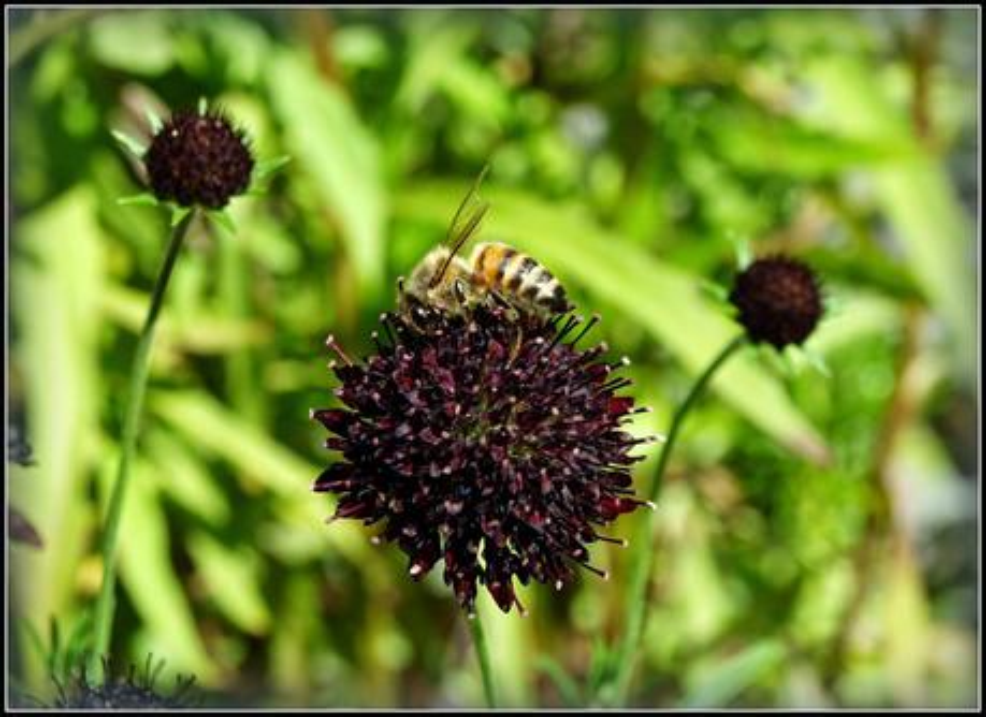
Input: How wide is the green leaf at (x=56, y=389) from the gripper's point of view?
Output: 0.9 cm.
Input: How far is the flower stem at (x=127, y=447) from where the picture was taken?
Output: 16.5 cm.
Input: Please tell me the depth of the green leaf at (x=56, y=389) as seen from the camera.
Output: 26.7 cm.
